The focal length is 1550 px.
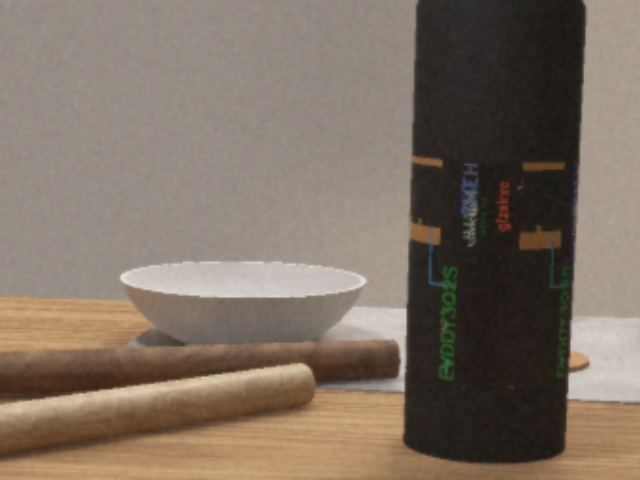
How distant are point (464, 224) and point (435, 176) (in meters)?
0.029

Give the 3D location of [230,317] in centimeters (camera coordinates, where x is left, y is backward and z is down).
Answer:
(5.9, -101.9, 5.1)

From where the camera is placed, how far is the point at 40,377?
0.915m

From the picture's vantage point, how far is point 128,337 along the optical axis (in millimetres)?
1119

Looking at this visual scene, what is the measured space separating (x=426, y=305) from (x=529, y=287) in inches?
2.17

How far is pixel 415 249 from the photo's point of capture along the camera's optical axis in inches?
31.83

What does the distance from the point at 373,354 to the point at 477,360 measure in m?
0.190

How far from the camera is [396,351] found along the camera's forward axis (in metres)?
0.975

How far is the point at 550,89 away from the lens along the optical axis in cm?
77.5

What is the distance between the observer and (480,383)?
0.788 metres

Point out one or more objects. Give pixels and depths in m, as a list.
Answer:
- hammer [8, 428]: 0.782 m

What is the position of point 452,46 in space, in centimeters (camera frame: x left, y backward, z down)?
(-6.6, -77.6, -9.6)

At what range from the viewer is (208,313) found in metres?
1.019

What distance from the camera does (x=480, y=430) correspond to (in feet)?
2.593
